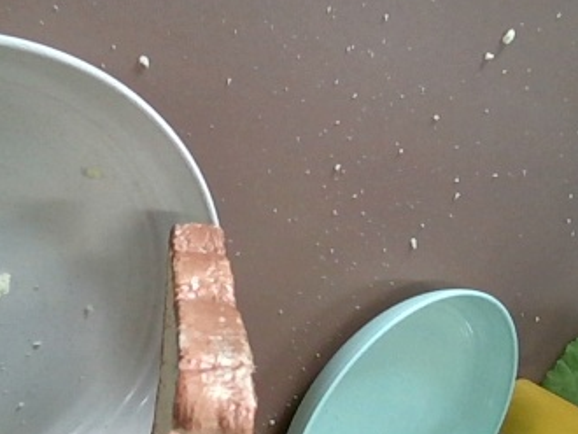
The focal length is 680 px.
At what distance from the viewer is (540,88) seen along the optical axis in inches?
16.76

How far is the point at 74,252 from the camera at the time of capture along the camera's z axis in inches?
10.12

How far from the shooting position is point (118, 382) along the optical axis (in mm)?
289

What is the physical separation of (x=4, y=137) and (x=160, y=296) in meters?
0.10

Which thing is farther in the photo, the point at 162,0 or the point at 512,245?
the point at 512,245

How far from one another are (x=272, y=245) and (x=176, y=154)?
0.09 m

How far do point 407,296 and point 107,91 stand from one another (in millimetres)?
239

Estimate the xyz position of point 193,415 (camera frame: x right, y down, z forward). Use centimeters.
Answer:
(-2.1, 4.4, 14.6)

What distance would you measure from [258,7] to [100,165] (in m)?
0.09

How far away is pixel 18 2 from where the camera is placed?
22.0 centimetres

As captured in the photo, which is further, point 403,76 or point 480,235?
point 480,235

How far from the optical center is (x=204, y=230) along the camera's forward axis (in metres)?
0.20

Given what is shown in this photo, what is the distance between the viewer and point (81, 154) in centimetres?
24.5

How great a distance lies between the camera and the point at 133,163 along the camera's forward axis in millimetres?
256

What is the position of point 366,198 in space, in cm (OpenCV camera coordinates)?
(4.0, -0.9, 35.9)

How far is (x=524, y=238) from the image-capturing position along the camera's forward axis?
1.556 ft

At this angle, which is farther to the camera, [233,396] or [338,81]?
[338,81]
